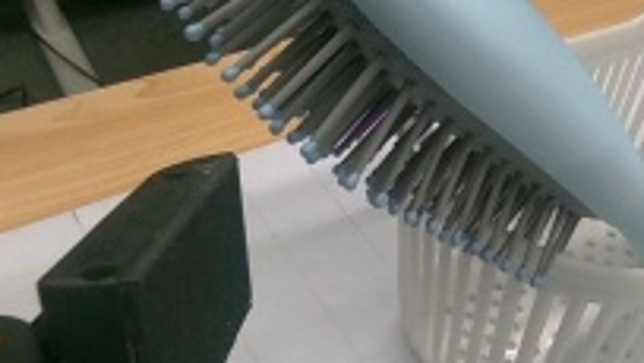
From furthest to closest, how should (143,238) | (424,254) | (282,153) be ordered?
(282,153)
(424,254)
(143,238)

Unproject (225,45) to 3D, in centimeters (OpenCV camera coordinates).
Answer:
(-1.4, -2.0, 10.9)

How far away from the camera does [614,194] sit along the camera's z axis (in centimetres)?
13.1

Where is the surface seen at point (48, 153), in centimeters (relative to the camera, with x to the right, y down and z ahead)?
(-12.2, -1.2, 33.8)

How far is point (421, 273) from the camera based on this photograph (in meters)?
0.191

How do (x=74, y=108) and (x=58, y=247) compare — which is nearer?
(x=58, y=247)

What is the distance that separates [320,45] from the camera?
0.109 metres

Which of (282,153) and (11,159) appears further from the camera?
(11,159)

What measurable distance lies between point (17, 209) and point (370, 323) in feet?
0.536

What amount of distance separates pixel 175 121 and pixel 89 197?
6.0 cm

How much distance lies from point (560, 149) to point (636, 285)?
0.045 metres

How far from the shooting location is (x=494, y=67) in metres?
0.102

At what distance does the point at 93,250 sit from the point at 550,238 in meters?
0.093

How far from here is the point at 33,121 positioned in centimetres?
35.5

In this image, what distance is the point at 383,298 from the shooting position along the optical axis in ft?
0.821

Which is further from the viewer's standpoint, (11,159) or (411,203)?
(11,159)

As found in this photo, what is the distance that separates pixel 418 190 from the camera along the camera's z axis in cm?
12.0

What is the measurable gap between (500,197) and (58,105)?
0.289 m

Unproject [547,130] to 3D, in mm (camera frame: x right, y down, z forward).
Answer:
(38, -9, 112)

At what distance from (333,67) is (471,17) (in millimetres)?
23

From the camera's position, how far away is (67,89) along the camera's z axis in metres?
1.435

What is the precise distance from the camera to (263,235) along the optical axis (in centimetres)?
27.5

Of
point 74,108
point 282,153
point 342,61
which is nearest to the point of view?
point 342,61
